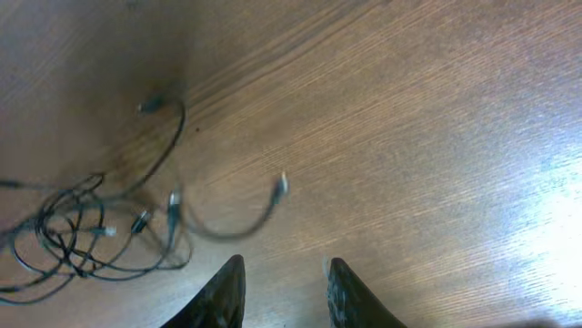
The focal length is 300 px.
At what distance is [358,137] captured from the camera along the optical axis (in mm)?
275

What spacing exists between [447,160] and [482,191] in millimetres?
37

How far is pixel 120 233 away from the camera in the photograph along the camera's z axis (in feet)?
1.301

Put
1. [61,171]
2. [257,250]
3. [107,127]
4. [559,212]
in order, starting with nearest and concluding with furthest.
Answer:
[559,212]
[257,250]
[107,127]
[61,171]

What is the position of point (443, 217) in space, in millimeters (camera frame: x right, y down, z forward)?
(137, 47, 259)

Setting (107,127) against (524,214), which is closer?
(524,214)

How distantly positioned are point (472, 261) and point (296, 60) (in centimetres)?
24.2

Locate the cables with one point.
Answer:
[83,229]

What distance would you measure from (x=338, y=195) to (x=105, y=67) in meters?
0.326

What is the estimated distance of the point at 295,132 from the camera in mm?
295

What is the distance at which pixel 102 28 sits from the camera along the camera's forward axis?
0.361 meters

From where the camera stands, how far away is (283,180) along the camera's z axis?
0.306m

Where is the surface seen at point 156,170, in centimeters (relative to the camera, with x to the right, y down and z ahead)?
(-16.1, 0.9, 36.1)

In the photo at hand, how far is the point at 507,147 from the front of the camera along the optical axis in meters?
0.236

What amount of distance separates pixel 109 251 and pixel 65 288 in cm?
12.5

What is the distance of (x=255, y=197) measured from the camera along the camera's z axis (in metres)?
0.320

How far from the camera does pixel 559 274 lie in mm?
236

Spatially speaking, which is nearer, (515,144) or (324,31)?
(515,144)
